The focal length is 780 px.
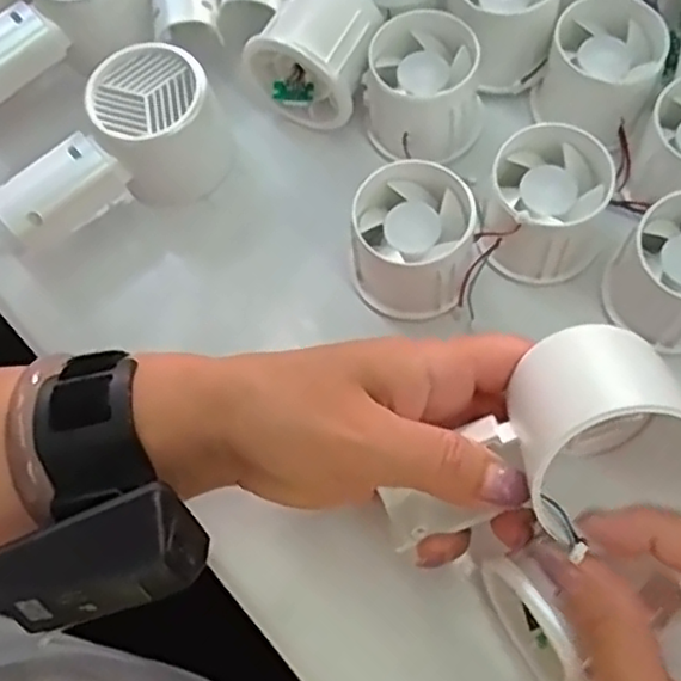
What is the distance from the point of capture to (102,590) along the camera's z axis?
0.828 feet

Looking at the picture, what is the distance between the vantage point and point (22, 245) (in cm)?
39.0

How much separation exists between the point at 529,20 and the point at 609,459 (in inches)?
8.05

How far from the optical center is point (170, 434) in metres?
0.269

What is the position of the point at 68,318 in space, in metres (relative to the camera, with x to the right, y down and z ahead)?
(-0.131, -0.011, 0.382)

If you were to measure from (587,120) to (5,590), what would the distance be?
31.0cm

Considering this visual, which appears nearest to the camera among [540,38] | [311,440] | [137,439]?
[311,440]

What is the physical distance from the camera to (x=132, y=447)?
0.275 metres

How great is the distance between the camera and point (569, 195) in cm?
33.4

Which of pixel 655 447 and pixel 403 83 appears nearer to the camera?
pixel 655 447

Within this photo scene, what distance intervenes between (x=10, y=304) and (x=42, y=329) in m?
0.020

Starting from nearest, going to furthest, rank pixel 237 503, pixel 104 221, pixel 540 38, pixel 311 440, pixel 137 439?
pixel 311 440, pixel 137 439, pixel 237 503, pixel 540 38, pixel 104 221

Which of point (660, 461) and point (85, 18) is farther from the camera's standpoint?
point (85, 18)

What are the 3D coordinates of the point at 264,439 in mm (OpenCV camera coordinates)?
(-24, 31, 250)

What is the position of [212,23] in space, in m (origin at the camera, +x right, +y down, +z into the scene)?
(-0.065, -0.160, 0.390)

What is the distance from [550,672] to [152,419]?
165 millimetres

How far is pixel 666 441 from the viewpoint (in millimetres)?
285

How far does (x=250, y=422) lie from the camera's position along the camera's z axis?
0.251 metres

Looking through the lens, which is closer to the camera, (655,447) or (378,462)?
(378,462)

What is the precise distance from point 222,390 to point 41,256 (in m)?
0.181

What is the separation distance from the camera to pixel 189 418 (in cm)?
26.4

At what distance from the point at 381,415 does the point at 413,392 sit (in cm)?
1.9

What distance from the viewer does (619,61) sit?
1.156 ft
